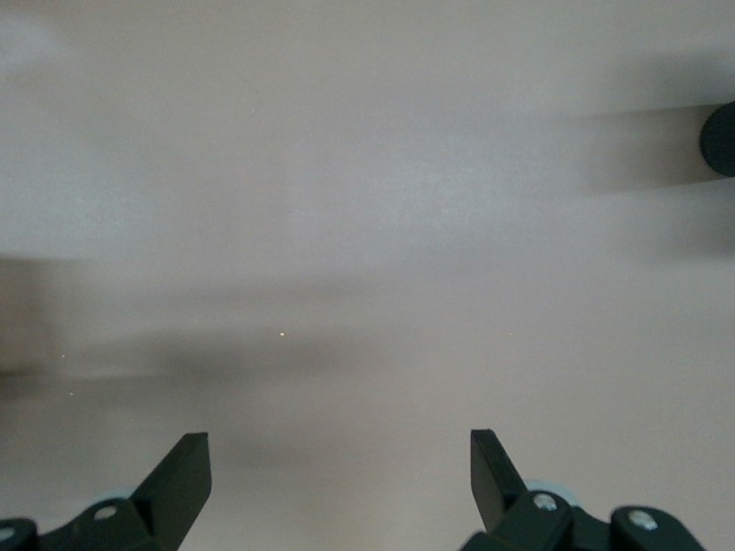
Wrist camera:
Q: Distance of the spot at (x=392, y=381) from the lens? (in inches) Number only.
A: 24.0
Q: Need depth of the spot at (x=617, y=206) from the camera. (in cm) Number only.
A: 57.7
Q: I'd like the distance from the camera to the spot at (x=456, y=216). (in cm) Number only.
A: 58.4
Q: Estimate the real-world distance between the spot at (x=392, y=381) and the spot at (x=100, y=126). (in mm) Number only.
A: 518
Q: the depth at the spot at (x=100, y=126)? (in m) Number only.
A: 0.582
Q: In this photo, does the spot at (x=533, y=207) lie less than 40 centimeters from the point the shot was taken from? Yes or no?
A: no
